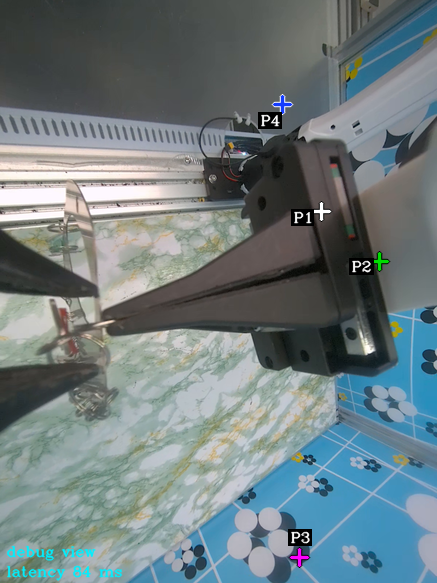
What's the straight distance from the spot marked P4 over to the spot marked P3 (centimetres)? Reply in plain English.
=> Roughly 98.1 centimeters in a straight line.
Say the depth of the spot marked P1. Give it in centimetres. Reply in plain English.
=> About 9.7 centimeters from the camera.
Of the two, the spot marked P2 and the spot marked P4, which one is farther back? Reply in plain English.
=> The farther one is the spot marked P4.
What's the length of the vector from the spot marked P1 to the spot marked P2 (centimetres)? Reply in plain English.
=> It's about 3.1 centimeters.
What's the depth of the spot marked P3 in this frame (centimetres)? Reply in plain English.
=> Its depth is about 45.9 centimeters.
